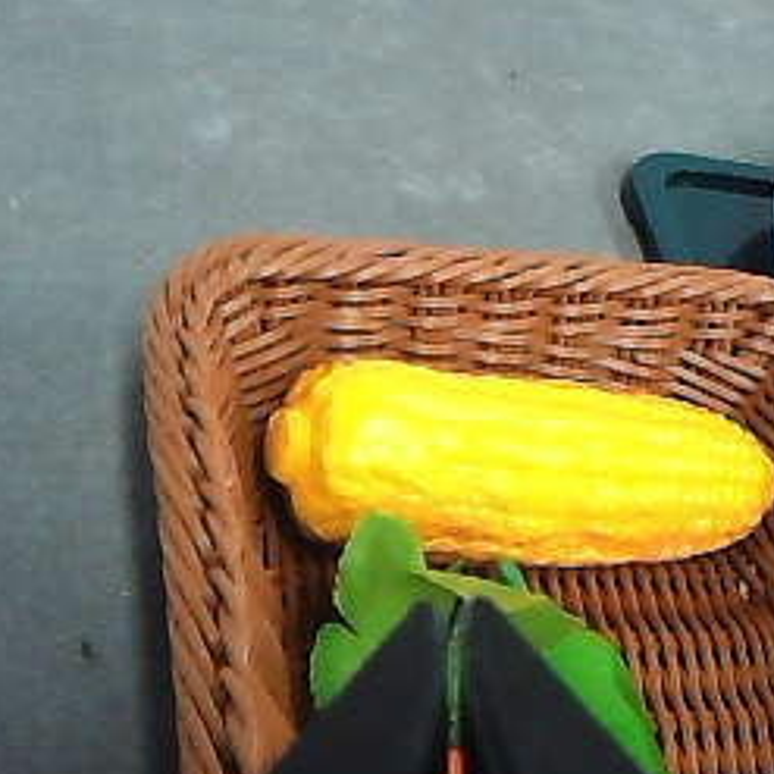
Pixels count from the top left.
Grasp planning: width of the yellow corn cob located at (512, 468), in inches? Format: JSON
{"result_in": 1.7}
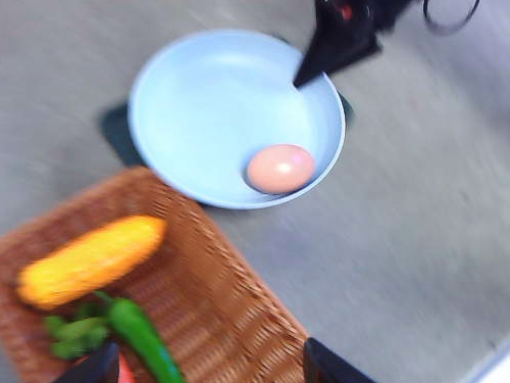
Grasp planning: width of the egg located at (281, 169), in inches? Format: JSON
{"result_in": 2.7}
